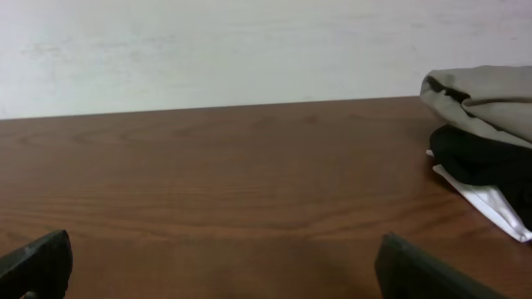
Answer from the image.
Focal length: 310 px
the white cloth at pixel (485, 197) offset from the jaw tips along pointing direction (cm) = 19
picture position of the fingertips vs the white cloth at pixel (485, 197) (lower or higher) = lower
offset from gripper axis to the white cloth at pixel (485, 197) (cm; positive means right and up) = (26, -11)
